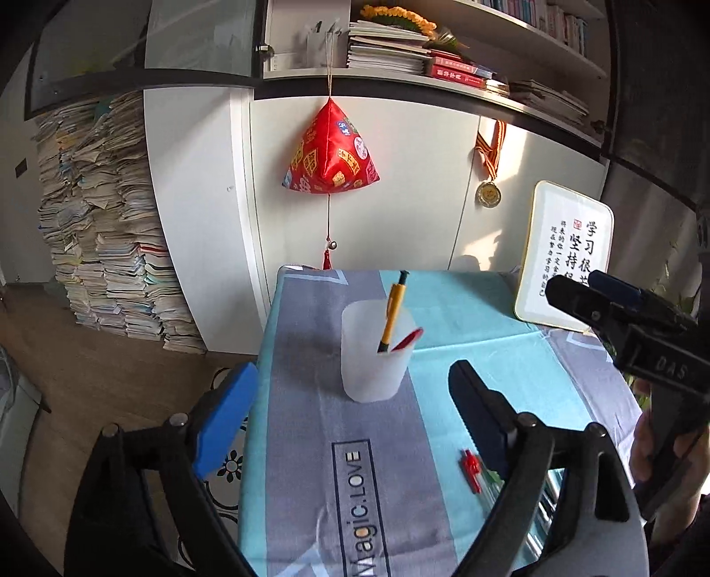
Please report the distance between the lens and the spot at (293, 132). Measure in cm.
around 50.8 centimeters
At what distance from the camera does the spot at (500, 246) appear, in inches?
around 28.1 inches
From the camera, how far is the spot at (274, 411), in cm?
around 26.4 centimeters
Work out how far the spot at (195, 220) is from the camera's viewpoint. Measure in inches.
around 21.7 inches
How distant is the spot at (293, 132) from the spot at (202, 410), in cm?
around 58.1 centimeters
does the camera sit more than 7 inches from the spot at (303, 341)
yep
